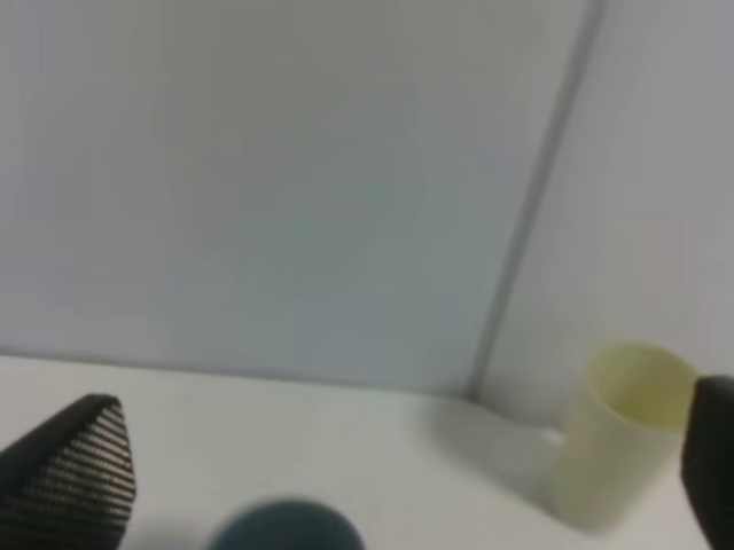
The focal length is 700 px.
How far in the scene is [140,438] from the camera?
1.530 ft

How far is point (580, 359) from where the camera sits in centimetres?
51.2

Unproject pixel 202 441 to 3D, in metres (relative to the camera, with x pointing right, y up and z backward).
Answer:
(-0.110, -0.115, -0.470)

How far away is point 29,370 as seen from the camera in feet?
1.69

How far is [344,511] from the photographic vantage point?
1.412 feet

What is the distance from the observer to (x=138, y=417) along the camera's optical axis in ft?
1.58

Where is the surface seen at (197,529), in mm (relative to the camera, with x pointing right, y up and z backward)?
(-97, -150, -406)

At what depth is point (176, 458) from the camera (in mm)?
454

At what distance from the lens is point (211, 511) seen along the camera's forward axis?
0.42 metres

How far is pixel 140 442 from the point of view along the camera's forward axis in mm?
462

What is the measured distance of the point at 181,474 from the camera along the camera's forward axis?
0.44 metres
